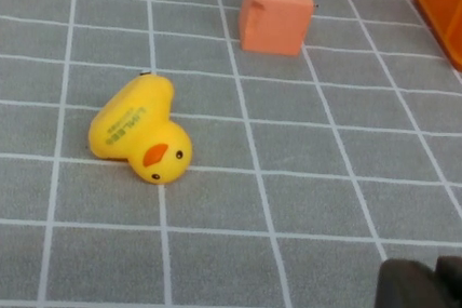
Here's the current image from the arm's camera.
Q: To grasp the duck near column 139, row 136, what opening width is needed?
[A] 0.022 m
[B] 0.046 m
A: B
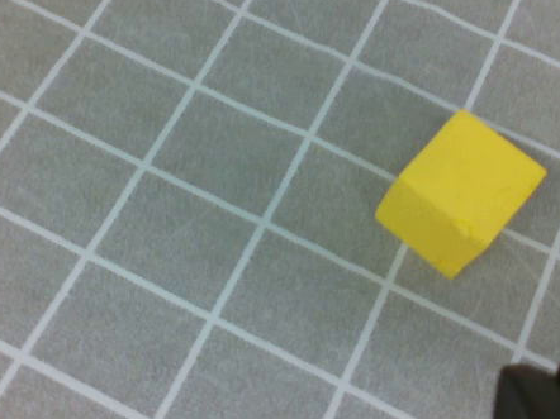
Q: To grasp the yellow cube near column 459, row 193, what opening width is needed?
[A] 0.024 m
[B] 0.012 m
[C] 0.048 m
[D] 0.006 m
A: C
